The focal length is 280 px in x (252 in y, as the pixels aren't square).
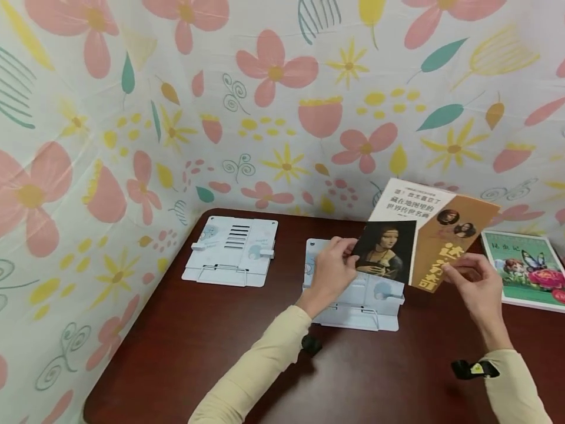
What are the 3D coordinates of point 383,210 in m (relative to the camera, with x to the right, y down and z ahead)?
(0.177, -0.003, 0.478)

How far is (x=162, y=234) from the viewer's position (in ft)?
2.055

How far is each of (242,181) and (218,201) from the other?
0.152 m

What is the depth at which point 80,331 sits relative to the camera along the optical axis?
17.49 inches

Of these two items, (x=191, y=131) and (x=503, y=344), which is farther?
(x=191, y=131)

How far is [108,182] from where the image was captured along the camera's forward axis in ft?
1.447

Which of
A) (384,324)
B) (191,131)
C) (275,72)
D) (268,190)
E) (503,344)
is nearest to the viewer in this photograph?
(503,344)

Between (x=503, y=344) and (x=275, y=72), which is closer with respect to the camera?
(x=503, y=344)

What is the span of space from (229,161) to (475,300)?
24.49 inches

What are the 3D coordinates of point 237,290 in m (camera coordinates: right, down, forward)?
(-0.108, 0.213, 0.690)

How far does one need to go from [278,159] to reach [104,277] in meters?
0.427

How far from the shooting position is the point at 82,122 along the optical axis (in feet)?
1.308

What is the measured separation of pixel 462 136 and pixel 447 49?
178mm

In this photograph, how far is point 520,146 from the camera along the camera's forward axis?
48.2cm

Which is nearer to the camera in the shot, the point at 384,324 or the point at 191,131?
the point at 384,324

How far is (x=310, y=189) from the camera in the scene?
29.07 inches

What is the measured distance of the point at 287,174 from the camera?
70.6 centimetres

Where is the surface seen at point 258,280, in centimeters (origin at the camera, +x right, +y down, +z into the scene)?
(-5.7, 18.8, 69.7)

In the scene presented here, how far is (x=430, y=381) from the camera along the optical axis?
0.506 meters

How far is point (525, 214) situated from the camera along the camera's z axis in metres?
0.651

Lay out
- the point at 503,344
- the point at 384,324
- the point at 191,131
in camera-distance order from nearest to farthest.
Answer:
the point at 503,344, the point at 384,324, the point at 191,131

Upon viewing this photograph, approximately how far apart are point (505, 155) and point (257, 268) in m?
0.606

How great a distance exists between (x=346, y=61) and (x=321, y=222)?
1.621ft
